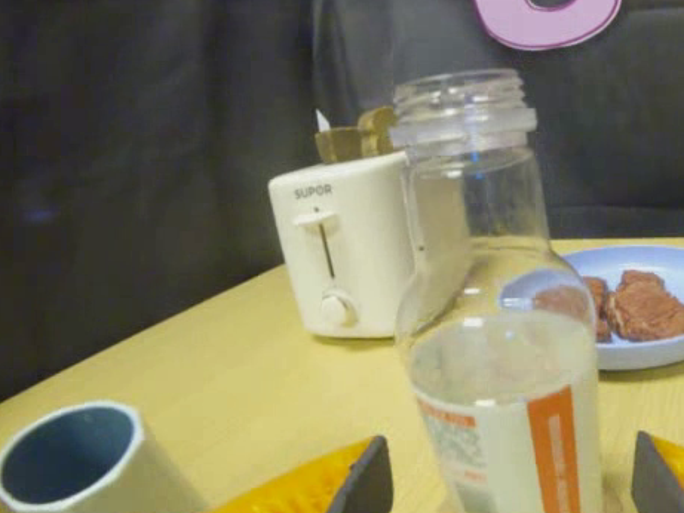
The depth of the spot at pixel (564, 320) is 12 centimeters.
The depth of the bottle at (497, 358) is 12 centimeters.
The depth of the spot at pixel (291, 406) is 35 centimeters.
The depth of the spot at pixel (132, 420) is 17 centimeters.
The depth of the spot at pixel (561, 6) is 61 centimeters.
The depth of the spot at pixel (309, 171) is 44 centimeters.
